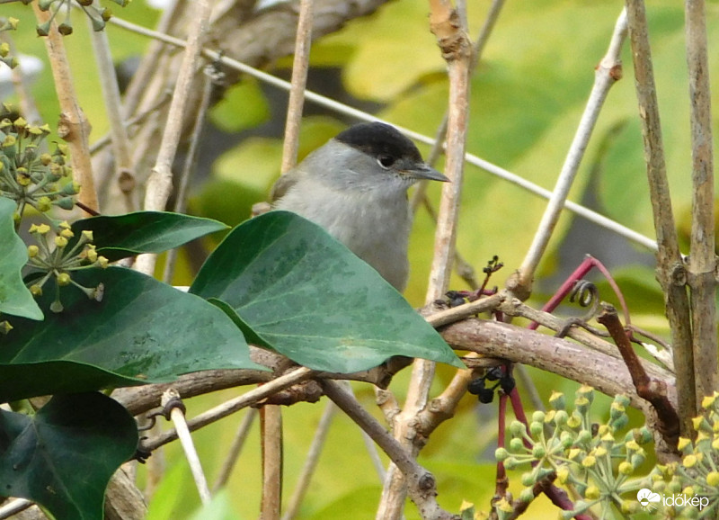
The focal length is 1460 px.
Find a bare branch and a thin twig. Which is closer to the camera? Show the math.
Bare branch: pixel (572, 158), depth: about 42.0 cm
Thin twig: pixel (411, 134), depth: about 50.8 cm
Comparison: 42.0 < 50.8
Closer to the camera: bare branch
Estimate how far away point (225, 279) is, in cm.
32.9
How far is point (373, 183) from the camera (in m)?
0.606
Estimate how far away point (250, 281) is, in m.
0.327
